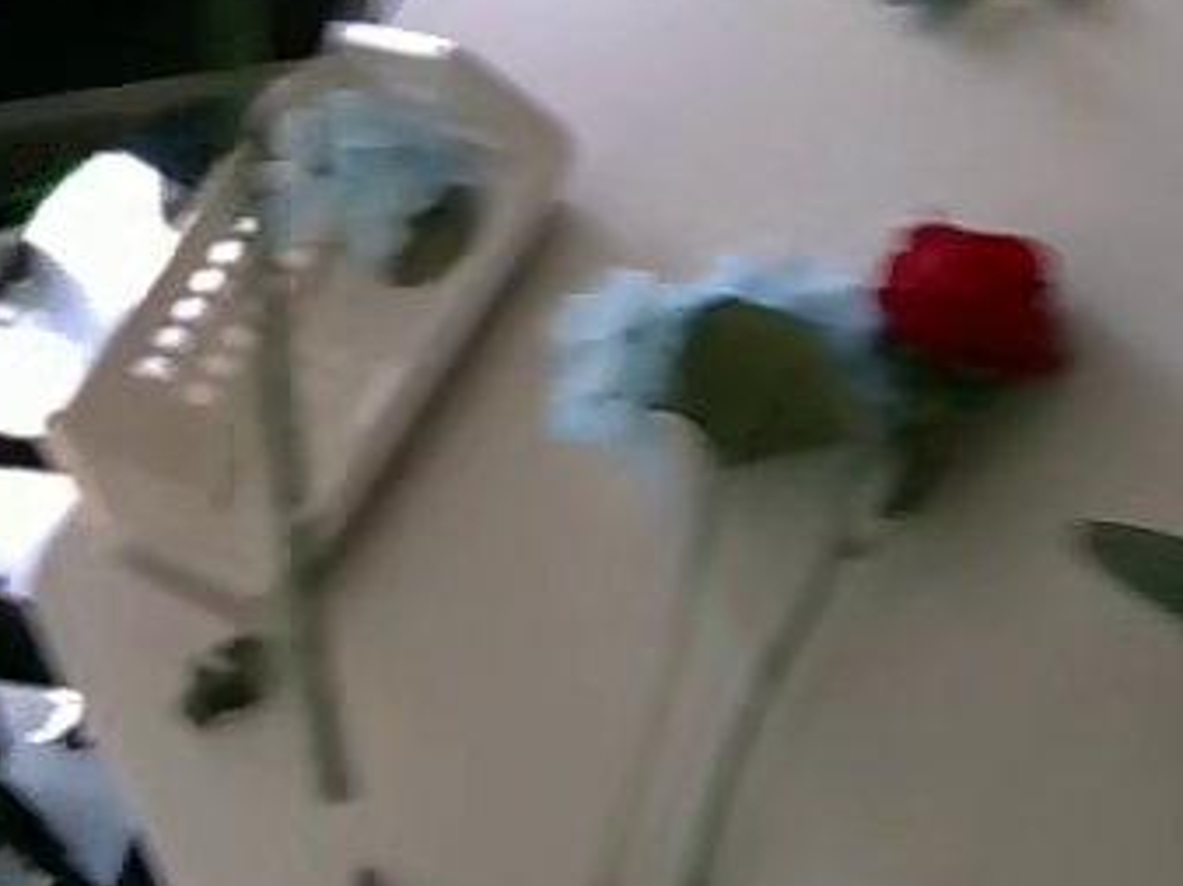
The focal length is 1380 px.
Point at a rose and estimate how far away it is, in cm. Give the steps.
Location: (964, 306)
Opposite edges: (880, 301), (1051, 301)
Apparent size = 1051 - 880 = 171 px
Actual size: about 6.8 cm
Depth = focal length * actual size / apparent size = 1380 * 6.8 / 171 = 54.9 cm
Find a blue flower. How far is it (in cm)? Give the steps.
Location: (369, 173)
Opposite edges: (350, 253), (390, 97)
Apparent size = sqrt((390 - 350)^2 + (253 - 97)^2) = 161 px
Actual size: about 11.0 cm
Depth = focal length * actual size / apparent size = 1380 * 11.0 / 161 = 94.3 cm
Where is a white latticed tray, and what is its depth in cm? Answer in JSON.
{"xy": [169, 432], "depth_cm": 100.8}
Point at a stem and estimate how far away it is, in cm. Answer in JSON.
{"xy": [796, 632], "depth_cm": 58.7}
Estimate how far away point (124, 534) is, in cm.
80.6
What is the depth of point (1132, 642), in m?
0.485
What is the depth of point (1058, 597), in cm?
51.3
